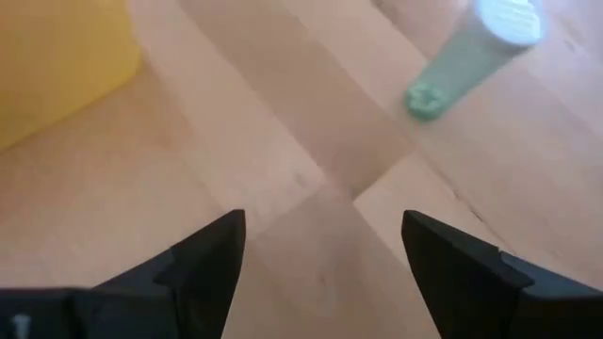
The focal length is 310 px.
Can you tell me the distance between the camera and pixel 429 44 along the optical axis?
17.4 centimetres

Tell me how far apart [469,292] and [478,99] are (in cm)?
13.1

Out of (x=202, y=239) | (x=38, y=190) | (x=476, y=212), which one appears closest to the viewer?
(x=202, y=239)

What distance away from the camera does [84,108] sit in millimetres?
137

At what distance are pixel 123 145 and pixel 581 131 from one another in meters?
0.24

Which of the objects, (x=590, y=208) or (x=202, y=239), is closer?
(x=202, y=239)

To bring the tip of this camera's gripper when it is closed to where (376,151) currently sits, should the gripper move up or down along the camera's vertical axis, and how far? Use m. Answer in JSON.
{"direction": "up", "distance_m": 0.027}

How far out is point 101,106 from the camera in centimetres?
13.9

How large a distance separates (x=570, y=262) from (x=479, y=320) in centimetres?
11.9

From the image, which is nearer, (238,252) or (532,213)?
(238,252)

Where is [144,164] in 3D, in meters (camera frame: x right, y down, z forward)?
(-0.069, -0.002, 0.134)

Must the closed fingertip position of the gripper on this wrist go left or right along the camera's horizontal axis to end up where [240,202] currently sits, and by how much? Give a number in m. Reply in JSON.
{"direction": "left", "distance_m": 0.037}

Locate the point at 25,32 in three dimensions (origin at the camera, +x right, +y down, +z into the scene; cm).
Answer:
(-7.8, -3.9, 8.6)

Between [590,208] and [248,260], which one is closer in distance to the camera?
[248,260]

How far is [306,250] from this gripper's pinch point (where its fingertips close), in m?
0.03

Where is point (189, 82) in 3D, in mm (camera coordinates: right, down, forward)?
(-54, -42, 149)

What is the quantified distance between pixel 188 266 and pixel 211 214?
7.0 cm

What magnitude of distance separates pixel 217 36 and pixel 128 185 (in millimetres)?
88

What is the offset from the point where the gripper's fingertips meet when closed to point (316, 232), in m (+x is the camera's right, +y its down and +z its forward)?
(-0.003, 0.010, 0.026)

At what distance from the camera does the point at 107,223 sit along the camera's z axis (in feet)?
0.41

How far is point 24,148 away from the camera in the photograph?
0.425 feet

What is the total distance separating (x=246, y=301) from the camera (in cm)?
12.3

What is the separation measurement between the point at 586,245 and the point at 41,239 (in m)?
0.25

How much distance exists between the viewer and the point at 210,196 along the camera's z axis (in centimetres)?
13.4

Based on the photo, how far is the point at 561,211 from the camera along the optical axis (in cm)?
15.2

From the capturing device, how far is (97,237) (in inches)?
4.85

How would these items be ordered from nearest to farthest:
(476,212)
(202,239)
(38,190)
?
(202,239), (38,190), (476,212)
